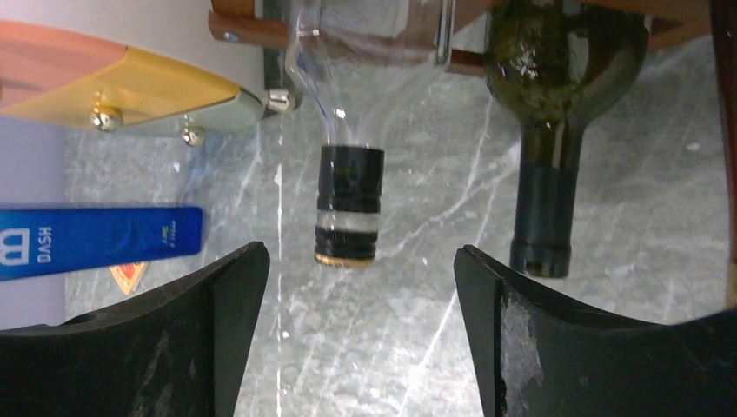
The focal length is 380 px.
Weighing the dark green bottle at (556, 78) against point (481, 168) for camera distance, the nearer is the dark green bottle at (556, 78).
Relative to the camera, point (237, 24) sits at a depth of 8 in.
Relative to the camera, point (121, 21) sits at a depth of 8 in.
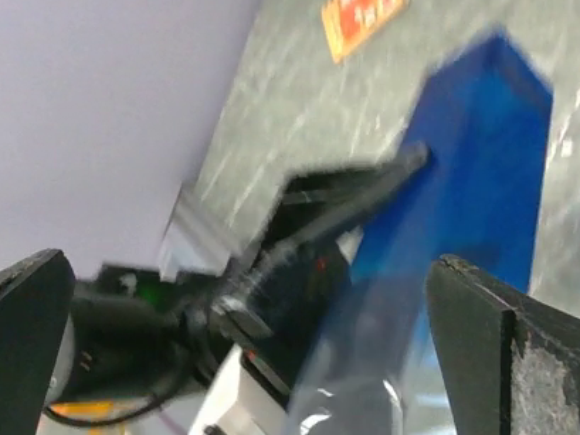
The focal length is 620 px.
Weighing the bottle at (482, 165) against point (511, 398) for camera distance, the nearer is point (511, 398).
Relative to the camera, point (36, 262) sits at a depth of 5 in.
Relative to the camera, point (3, 176) sits at a depth of 31 in.
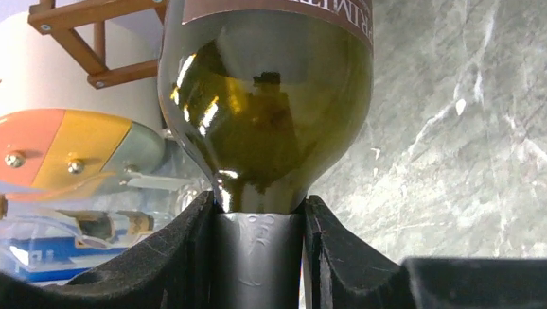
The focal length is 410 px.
Weighing point (245, 243) against point (88, 246) for camera distance, the nearer is point (245, 243).
Relative to the camera, point (125, 115) sits at a depth of 21 in.
Relative to the camera, the bottle at (273, 95) sits at a depth of 4 in.
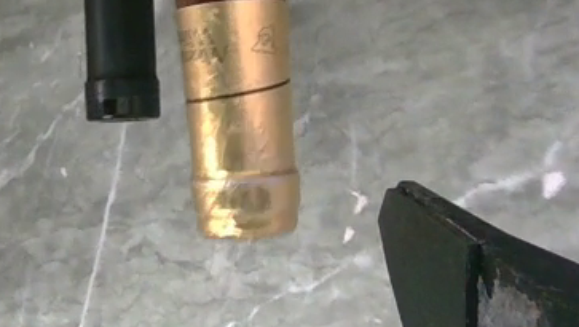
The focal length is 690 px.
Weighing point (216, 318) against point (538, 185) for camera distance, the nearer is point (538, 185).
Relative to the camera, point (303, 295) sits at a depth of 13 in.
Relative to the camera, point (358, 31) sits at a depth of 12 in.
